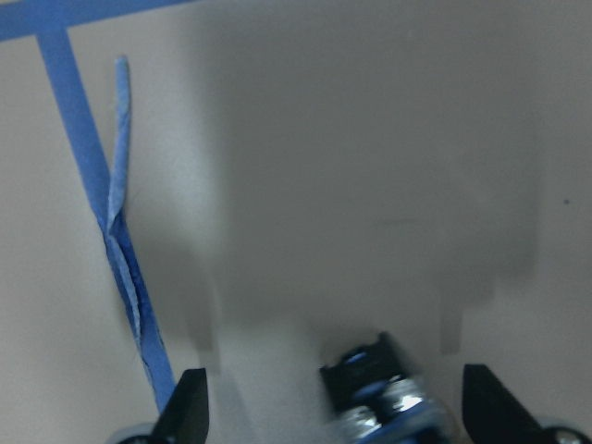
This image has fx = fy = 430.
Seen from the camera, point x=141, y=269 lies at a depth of 152 mm.
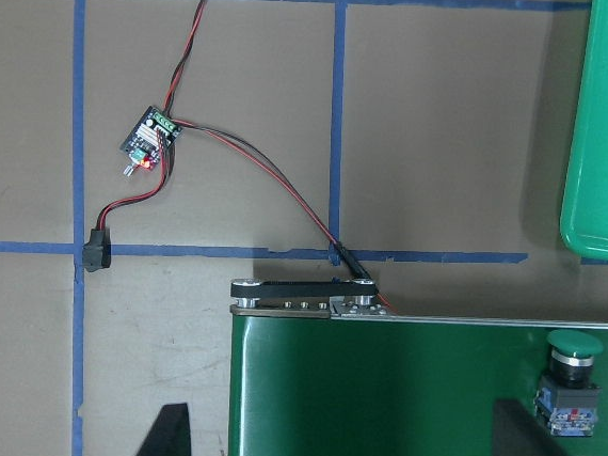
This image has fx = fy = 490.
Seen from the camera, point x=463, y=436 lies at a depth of 400 mm.
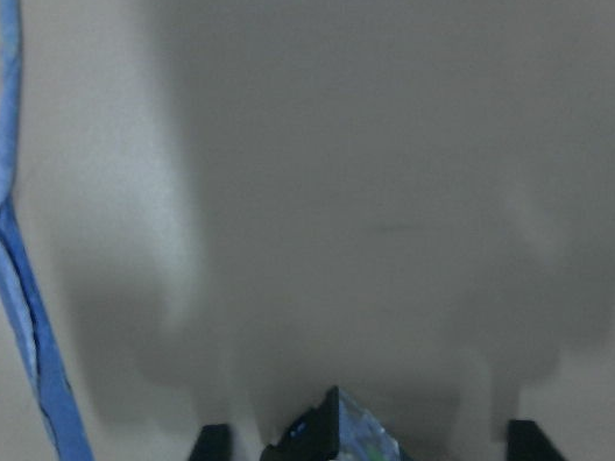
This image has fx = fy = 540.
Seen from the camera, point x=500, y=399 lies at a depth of 151 mm.
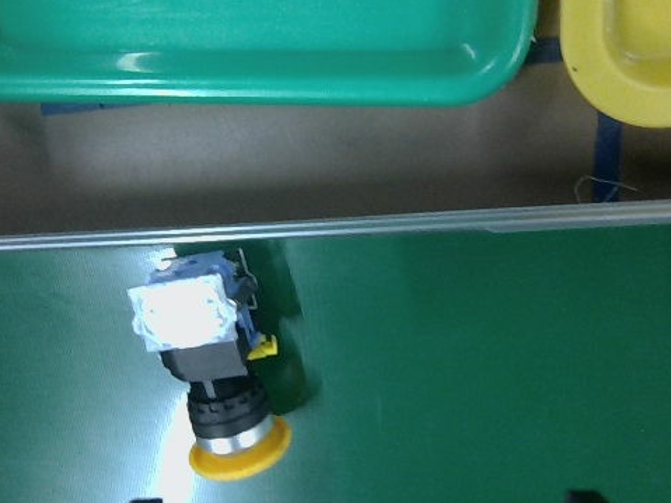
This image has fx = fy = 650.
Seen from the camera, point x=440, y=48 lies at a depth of 267 mm.
